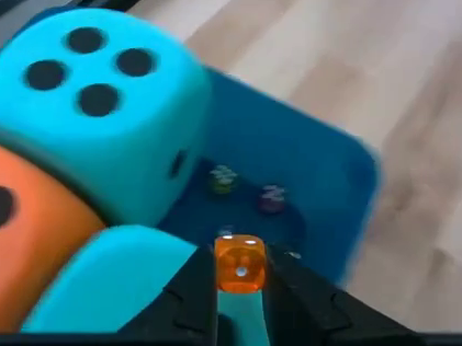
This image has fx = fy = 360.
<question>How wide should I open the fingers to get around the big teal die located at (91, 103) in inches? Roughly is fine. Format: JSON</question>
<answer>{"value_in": 4}</answer>
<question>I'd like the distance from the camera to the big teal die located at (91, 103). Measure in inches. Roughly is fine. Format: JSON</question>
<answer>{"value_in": 5}</answer>
